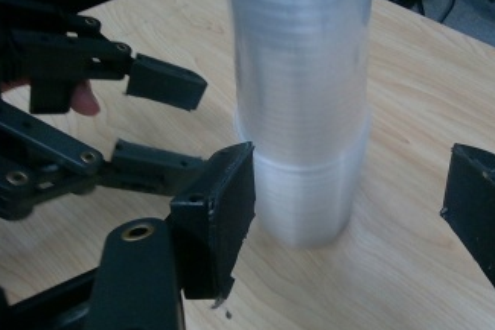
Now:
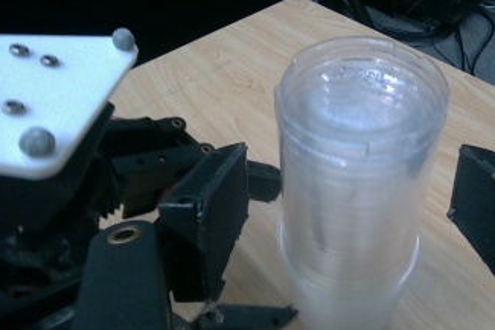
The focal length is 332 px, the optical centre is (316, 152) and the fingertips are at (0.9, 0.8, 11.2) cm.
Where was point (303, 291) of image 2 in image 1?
[260, 170]
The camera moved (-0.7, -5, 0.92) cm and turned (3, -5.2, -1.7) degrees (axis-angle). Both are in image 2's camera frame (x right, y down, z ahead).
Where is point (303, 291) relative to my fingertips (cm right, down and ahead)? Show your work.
In image 1: (260, 170)
Lens distortion: small
Without the rotation = (260, 170) rotated by (-3, 5.2, 1.7) degrees = (290, 186)
Disparity in y = 186 - 291 = -105 px
Pixels from centre = 186 - 152 = 34 px
Depth = (focal length × move down - pixels from centre × move ahead) / disparity = (332 × (-5) - 34 × 0.92) / (-105) = (-1660 - 31.28) / (-105) = -1691.28 / (-105) = 16.1 cm
Right of the camera = (x - centre x) × depth / focal length = (303 - 316) × 16.1 / 332 = -0.6 cm
Down from the camera = (y - centre y) × depth / focal length = (291 - 152) × 16.1 / 332 = 6.7 cm
Offset = (right, down, depth) - fingertips = (-0.6, 6.7, 16.1) - (0.9, 0.8, 11.2) = (-1.5, 5.9, 4.9) cm
Would closing now pinch that exact spot? no
